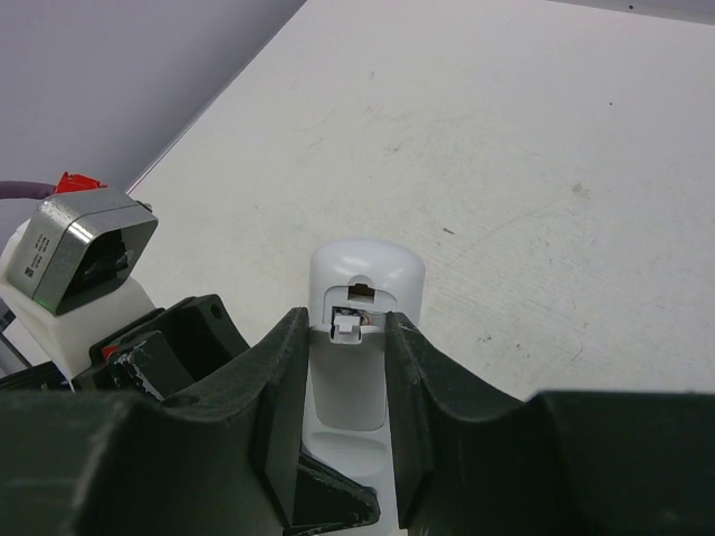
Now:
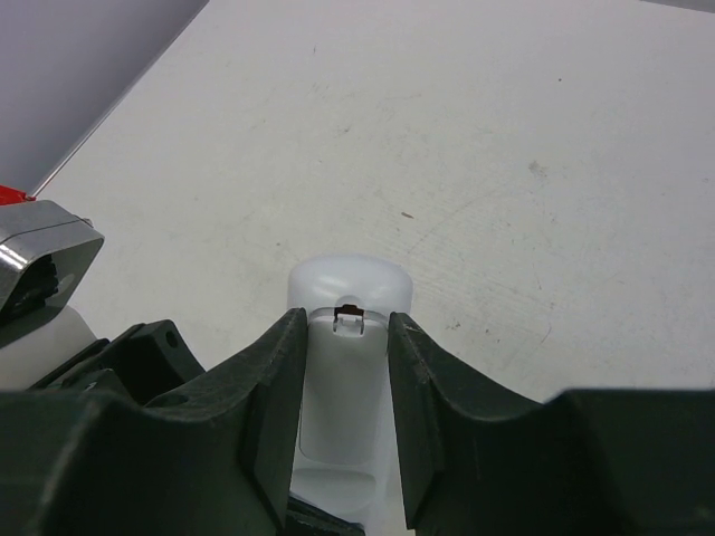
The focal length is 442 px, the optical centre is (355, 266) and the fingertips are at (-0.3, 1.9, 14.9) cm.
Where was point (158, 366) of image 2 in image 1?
[202, 334]
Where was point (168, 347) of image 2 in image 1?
[212, 318]
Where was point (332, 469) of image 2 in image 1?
[344, 435]
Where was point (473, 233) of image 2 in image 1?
[511, 251]
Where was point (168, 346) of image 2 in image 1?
[212, 317]
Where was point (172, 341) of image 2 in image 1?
[217, 313]
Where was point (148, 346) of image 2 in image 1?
[194, 316]
